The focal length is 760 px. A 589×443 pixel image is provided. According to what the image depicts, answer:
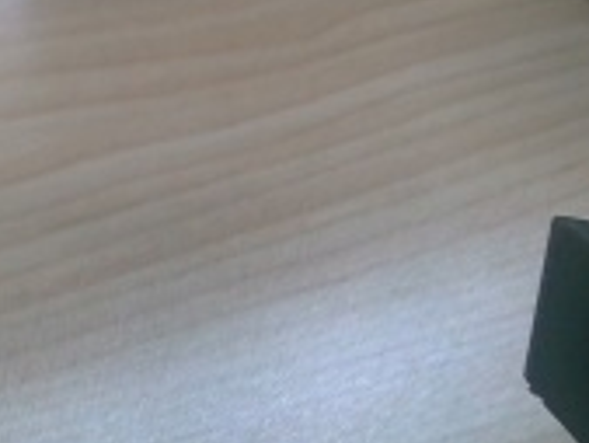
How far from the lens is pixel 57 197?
0.149m

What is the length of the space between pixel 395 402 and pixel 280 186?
0.051 metres

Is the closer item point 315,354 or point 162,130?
point 315,354

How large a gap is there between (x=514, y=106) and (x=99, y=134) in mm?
100

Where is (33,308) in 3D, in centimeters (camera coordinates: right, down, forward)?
(-4.8, 1.6, 13.3)

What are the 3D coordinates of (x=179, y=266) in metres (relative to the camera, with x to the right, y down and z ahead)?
(-0.023, 0.009, 0.146)

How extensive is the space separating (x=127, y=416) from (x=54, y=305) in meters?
0.025

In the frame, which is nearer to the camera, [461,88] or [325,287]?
[325,287]

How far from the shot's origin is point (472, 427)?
140mm

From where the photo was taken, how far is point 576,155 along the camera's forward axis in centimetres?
18.9

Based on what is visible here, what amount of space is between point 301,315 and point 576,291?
6.4cm

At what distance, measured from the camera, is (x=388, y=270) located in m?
0.156

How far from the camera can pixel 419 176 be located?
174 mm

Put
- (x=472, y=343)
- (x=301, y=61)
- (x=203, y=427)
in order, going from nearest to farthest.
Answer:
(x=203, y=427) < (x=472, y=343) < (x=301, y=61)

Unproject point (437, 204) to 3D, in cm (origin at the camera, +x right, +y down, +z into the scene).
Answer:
(2.9, -0.4, 17.0)

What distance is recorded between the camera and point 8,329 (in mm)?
130

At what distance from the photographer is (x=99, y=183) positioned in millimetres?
154

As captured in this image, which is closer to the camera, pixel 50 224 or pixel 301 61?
pixel 50 224

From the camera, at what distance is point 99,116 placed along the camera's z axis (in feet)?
0.541

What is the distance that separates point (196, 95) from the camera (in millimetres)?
176

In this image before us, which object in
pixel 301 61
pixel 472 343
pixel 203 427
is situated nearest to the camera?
pixel 203 427
